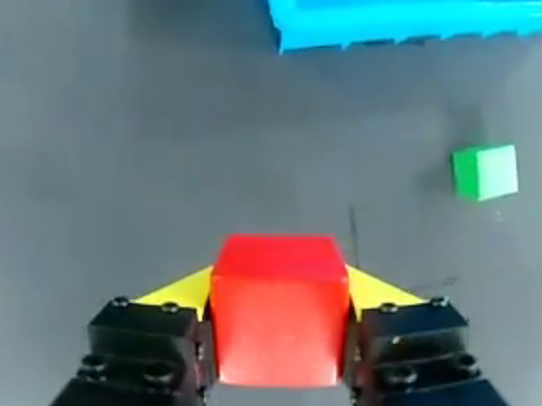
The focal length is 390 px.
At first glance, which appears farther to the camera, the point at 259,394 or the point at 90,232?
the point at 259,394

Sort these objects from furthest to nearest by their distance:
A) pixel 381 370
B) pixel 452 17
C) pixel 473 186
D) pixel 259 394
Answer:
pixel 259 394 > pixel 473 186 > pixel 452 17 > pixel 381 370

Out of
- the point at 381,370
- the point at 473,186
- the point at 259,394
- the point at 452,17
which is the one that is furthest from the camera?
the point at 259,394

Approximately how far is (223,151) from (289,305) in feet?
0.47

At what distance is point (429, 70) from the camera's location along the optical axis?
218 millimetres

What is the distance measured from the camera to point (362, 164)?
225 millimetres

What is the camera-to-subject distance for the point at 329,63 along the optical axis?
0.707ft

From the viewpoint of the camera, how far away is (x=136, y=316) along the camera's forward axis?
86mm

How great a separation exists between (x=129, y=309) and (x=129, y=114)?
0.16m

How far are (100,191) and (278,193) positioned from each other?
109 mm

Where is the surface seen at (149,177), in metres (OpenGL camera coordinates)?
(-0.072, 0.014, -0.222)

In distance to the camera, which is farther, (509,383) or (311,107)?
(509,383)

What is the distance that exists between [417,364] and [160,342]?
54mm

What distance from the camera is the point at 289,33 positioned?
17.6 cm

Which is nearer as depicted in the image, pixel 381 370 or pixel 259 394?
pixel 381 370

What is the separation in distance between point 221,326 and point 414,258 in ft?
0.57

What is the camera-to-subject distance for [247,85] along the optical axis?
21.6 centimetres

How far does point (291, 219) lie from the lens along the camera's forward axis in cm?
22.8

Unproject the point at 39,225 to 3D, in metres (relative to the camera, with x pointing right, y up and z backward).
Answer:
(-0.149, -0.021, -0.219)

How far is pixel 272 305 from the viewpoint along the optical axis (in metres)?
0.09

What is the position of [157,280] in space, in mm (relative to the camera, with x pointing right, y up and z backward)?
(-69, -49, -229)

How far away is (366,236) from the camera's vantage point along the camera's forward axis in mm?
231

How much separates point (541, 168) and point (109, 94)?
11.76 inches
